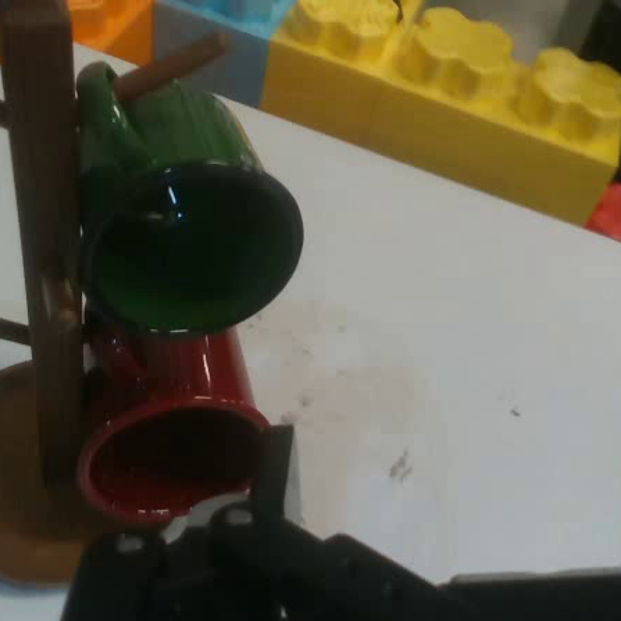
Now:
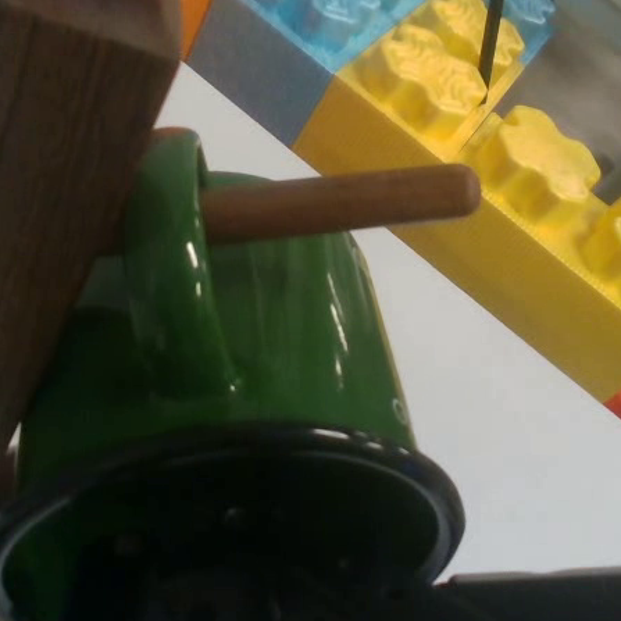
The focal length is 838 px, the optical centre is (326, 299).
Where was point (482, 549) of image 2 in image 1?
[458, 329]
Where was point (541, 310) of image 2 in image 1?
[501, 170]
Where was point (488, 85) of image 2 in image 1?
[399, 3]
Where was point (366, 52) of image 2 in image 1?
[289, 12]
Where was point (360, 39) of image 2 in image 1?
[282, 3]
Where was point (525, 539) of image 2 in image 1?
[490, 315]
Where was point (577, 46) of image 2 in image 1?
out of view
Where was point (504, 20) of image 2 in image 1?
out of view
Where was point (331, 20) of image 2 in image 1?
out of view
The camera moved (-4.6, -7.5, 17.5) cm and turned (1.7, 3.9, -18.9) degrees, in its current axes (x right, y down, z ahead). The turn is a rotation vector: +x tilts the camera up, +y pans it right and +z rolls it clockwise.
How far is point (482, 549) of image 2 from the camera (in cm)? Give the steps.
Match in image 1: (458, 329)
Lens distortion: small
Without the rotation = (458, 329) rotated by (-1.7, -3.9, 18.9) degrees = (381, 385)
Shift in y = 385 − 549 = -164 px
Pixels from centre = 385 − 299 = 86 px
Depth = (focal length × move down − pixels from centre × move ahead) / shift = (838 × (-7.5) − 86 × 17.5) / (-164) = (-6285 − 1505) / (-164) = -7790 / (-164) = 47.5 cm
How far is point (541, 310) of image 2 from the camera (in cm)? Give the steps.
Match in image 1: (501, 170)
Lens distortion: small
Without the rotation = (501, 170) rotated by (-1.7, -3.9, 18.9) degrees = (470, 250)
Shift in x = 470 − 541 = -71 px
Pixels from centre = 470 − 326 = 144 px
Depth = (focal length × move right − pixels from centre × move ahead) / shift = (838 × (-4.6) − 144 × 17.5) / (-71) = (-3854.8 − 2520) / (-71) = -6374.8 / (-71) = 89.8 cm
